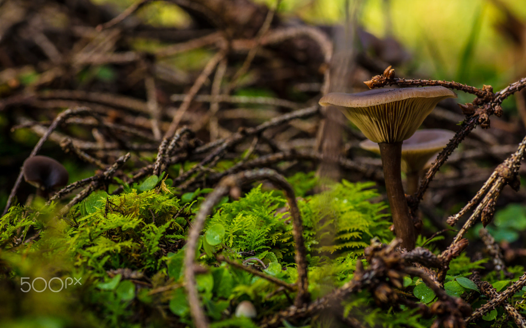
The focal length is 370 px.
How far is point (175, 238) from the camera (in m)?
0.104
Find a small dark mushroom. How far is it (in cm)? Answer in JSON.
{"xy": [44, 174], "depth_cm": 13.0}
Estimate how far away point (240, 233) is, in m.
0.111
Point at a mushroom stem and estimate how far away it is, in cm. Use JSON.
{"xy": [397, 193], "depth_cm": 11.4}
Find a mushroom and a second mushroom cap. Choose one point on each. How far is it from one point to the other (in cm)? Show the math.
Mushroom: pixel (390, 133), depth ≈ 11.0 cm
Second mushroom cap: pixel (418, 147), depth ≈ 12.6 cm
Offset across the image ≈ 1.5 cm
Depth offset = 12.6 - 11.0 = 1.6 cm
Straight-line distance = √(offset across the image² + depth offset²) = √(1.5² + 1.6²) = 2.2 cm
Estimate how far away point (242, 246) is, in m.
0.107
